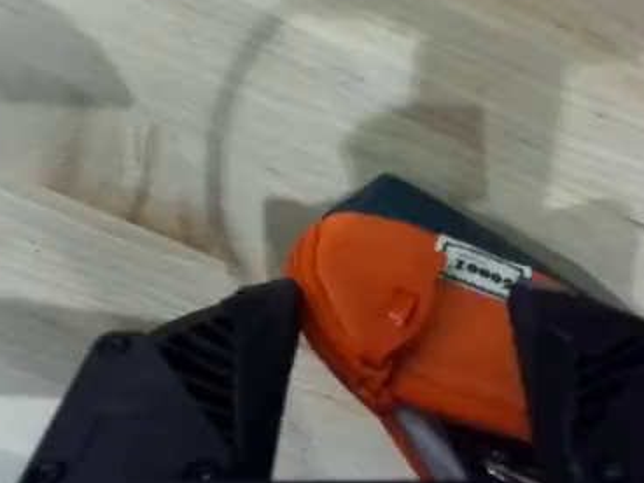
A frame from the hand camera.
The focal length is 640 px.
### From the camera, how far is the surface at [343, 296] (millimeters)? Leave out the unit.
217

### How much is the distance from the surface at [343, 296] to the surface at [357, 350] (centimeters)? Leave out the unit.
2.7

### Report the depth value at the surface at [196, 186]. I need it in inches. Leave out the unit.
11.2

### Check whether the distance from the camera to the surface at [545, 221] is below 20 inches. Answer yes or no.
Yes.

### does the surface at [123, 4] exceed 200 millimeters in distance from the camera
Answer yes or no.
Yes.

